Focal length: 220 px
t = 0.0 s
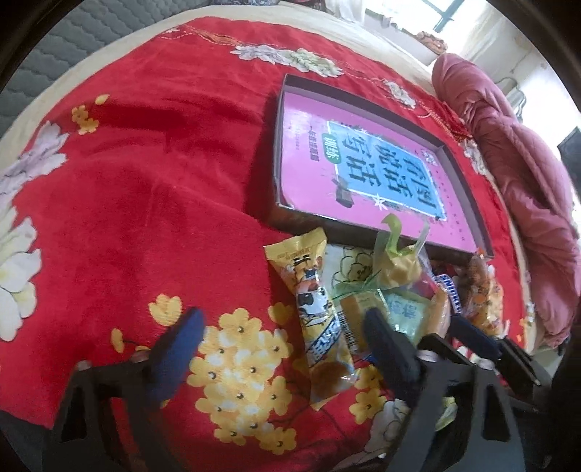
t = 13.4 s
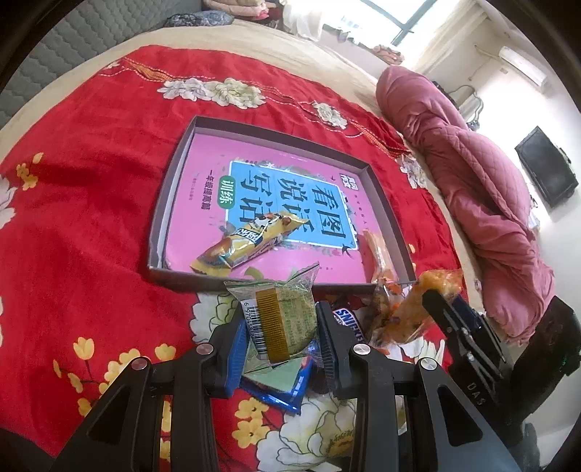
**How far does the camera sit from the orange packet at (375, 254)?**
Somewhere near 26.2 cm.

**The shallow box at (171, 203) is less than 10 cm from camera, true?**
no

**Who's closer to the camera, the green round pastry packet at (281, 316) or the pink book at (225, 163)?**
the green round pastry packet

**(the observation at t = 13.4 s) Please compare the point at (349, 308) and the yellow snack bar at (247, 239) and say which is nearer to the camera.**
Looks like the yellow snack bar at (247, 239).

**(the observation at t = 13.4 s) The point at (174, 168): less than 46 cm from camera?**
yes

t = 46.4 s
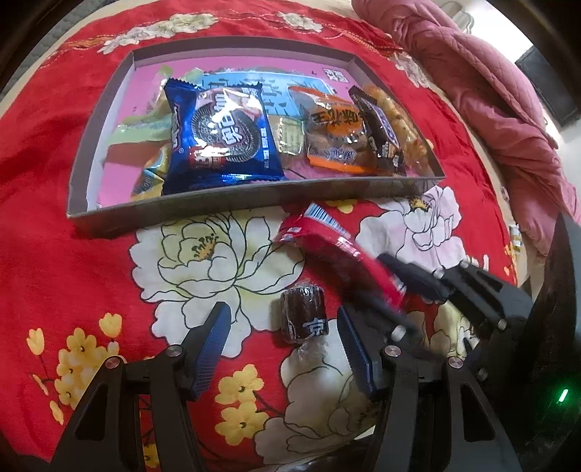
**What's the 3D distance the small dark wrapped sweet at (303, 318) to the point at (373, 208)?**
Around 10.4 cm, point to point.

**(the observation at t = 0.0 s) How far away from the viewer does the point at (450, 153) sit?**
About 28.6 cm.

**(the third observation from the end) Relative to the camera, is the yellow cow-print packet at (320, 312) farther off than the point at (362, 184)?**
no

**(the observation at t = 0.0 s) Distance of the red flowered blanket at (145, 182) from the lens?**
About 12.9 cm from the camera.

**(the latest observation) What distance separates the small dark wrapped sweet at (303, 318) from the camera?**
11.2 cm, roughly.

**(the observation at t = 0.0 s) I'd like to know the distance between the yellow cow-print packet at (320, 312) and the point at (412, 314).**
They're about 7.9 cm apart.

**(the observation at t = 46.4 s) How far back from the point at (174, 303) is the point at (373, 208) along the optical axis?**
About 5.1 cm.

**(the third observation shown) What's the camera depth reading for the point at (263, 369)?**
11.3 cm or so.

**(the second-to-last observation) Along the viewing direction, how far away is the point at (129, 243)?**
About 16.9 cm from the camera.

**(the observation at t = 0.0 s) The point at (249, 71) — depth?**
The camera is 24.2 cm from the point at (249, 71).

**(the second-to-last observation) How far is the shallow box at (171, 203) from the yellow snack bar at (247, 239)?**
~9.2 cm

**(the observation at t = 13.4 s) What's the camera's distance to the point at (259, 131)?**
Its depth is about 28.8 cm.

